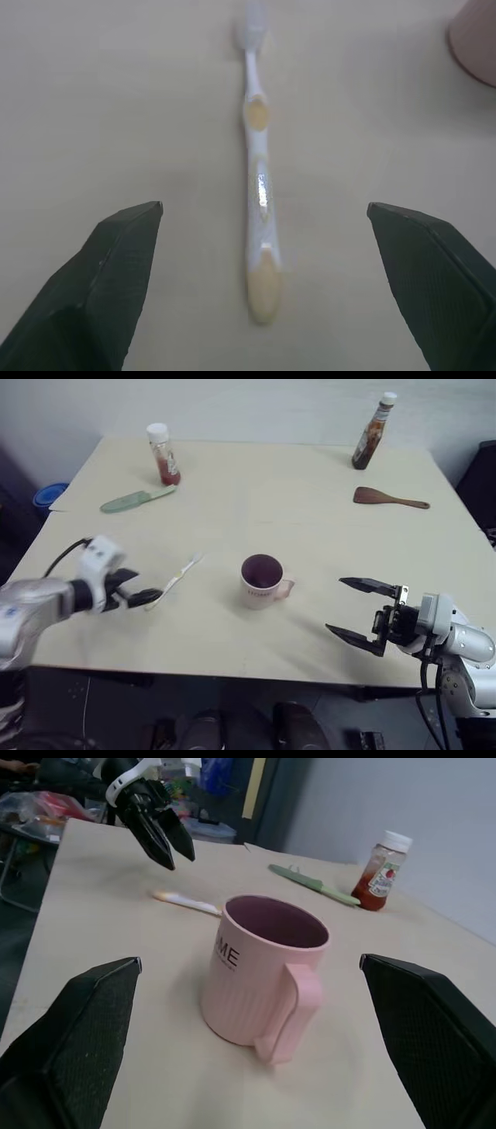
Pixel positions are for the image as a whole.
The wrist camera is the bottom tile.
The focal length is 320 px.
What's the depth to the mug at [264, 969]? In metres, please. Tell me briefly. That's 0.206 m.
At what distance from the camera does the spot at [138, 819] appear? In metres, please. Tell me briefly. It's 0.352 m away.
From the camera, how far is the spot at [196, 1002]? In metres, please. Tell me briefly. I'd estimate 0.277 m.
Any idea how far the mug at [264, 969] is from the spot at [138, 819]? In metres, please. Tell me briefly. Best guess: 0.252 m.
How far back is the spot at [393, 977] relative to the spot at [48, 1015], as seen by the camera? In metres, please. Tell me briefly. 0.025 m farther.
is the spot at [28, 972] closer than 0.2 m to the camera no
